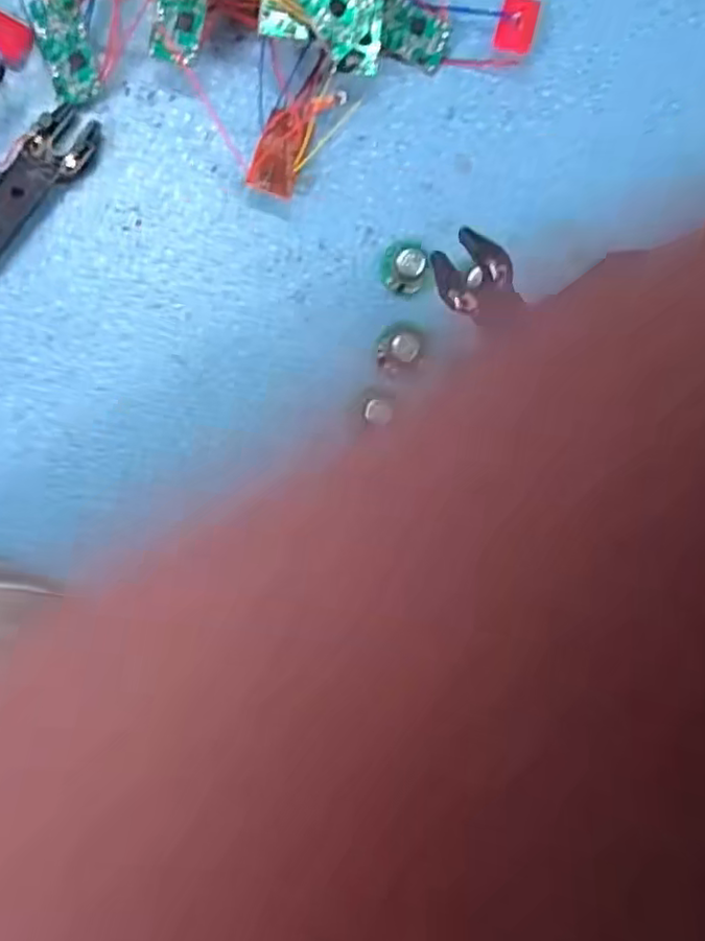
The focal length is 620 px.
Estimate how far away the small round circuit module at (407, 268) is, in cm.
29.4
